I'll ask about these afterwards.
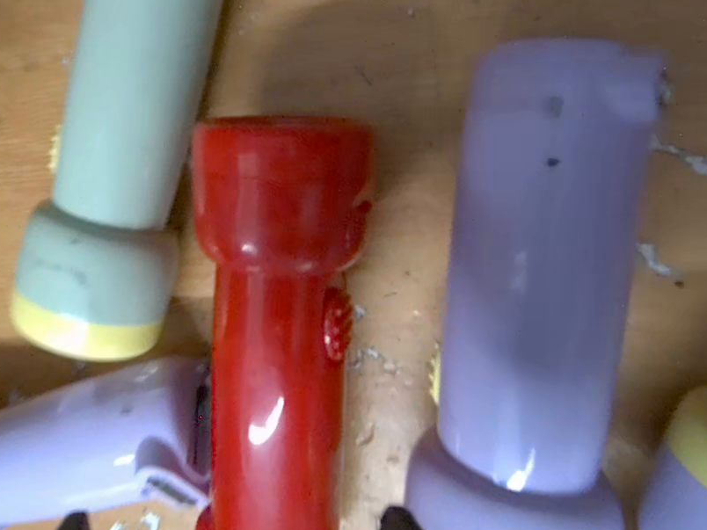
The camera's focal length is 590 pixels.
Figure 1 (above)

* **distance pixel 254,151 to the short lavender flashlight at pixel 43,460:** 10.7 centimeters
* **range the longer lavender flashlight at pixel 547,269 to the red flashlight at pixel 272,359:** 6.0 centimeters
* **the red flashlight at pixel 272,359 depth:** 13.8 centimeters
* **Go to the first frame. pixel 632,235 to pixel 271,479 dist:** 9.1 centimeters
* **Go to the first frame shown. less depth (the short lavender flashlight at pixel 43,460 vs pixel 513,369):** pixel 513,369
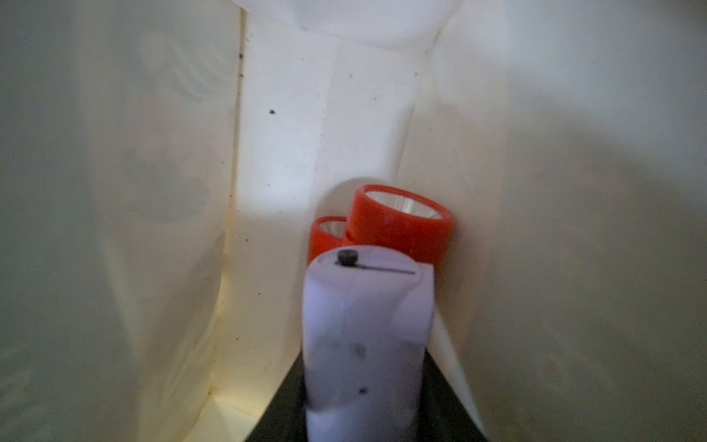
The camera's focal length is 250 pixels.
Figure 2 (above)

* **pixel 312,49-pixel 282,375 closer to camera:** pixel 312,49
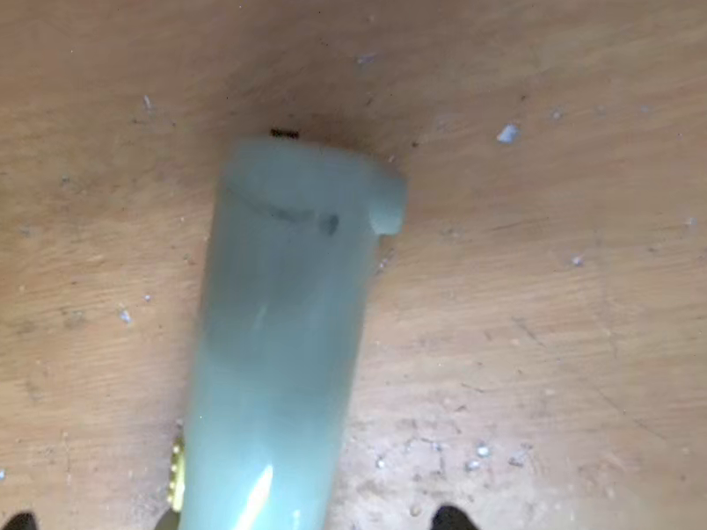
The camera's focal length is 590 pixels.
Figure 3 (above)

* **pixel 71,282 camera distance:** 14.8 centimeters
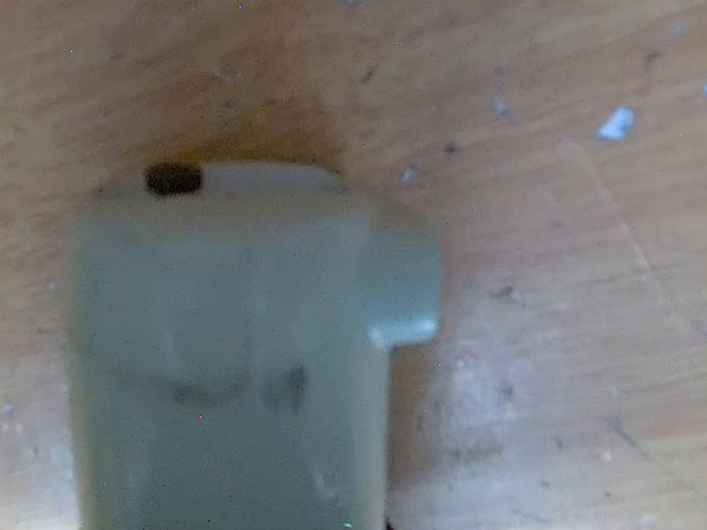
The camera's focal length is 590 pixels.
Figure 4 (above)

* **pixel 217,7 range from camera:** 7.2 centimeters
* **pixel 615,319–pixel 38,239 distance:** 8.4 centimeters
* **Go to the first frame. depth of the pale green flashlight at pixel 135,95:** 13.9 centimeters
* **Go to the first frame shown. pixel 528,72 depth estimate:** 12.6 centimeters
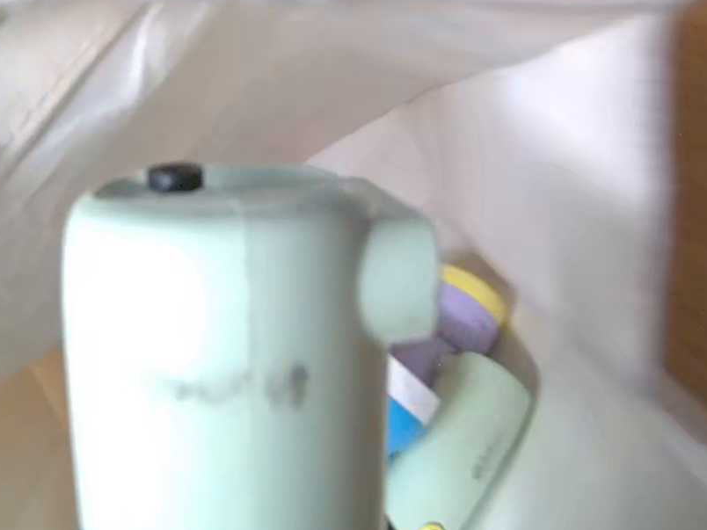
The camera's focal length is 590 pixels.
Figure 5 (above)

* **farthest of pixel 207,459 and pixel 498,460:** pixel 498,460
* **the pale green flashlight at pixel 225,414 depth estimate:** 6.0 centimeters
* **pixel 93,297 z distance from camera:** 5.9 centimeters
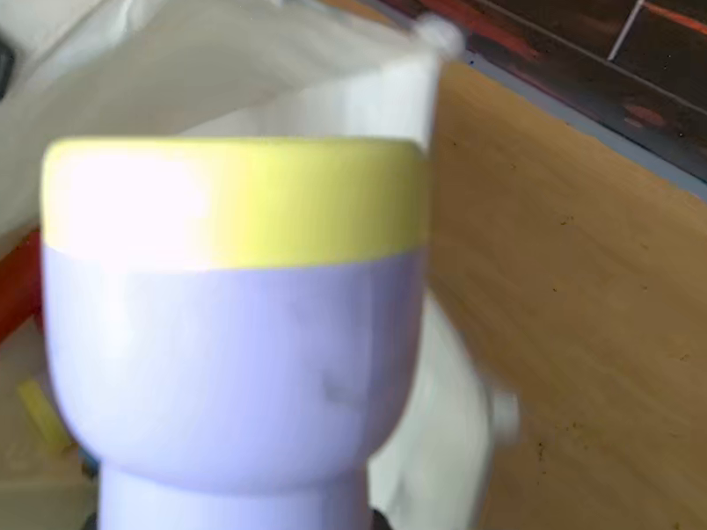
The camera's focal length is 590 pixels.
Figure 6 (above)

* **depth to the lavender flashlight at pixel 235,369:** 6.3 centimeters
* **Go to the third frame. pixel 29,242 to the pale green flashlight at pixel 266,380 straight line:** 7.8 centimeters
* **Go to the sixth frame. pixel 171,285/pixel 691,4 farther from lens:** pixel 691,4
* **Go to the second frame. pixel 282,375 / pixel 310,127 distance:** 17.9 centimeters
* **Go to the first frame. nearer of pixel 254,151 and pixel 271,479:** pixel 254,151
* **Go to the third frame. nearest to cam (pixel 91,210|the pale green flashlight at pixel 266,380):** the pale green flashlight at pixel 266,380
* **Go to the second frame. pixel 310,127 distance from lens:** 13.7 centimeters
